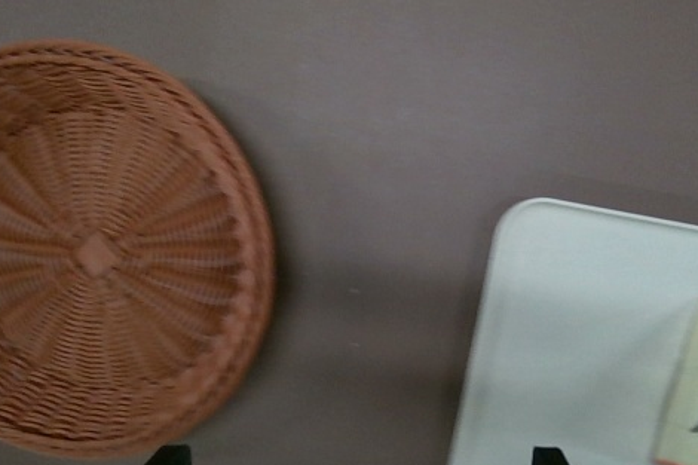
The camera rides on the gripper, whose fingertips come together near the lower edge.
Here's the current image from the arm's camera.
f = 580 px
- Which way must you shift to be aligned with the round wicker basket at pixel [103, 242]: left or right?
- Left, I think.
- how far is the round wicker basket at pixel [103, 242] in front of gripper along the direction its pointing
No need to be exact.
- It's 28 centimetres.
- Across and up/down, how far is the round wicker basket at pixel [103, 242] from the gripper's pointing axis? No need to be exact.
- Go 22 centimetres left and 3 centimetres up.
